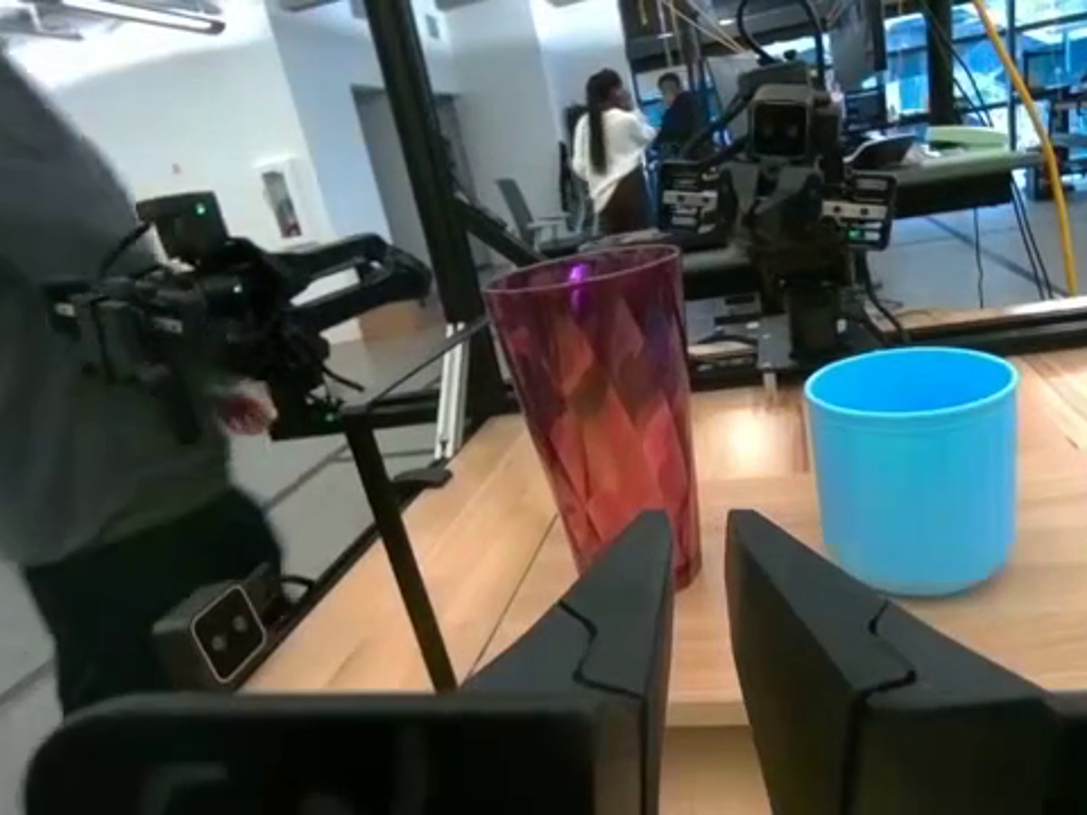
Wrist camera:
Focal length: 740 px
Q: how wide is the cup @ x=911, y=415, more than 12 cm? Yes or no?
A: No
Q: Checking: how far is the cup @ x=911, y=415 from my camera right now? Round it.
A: Approximately 28 cm
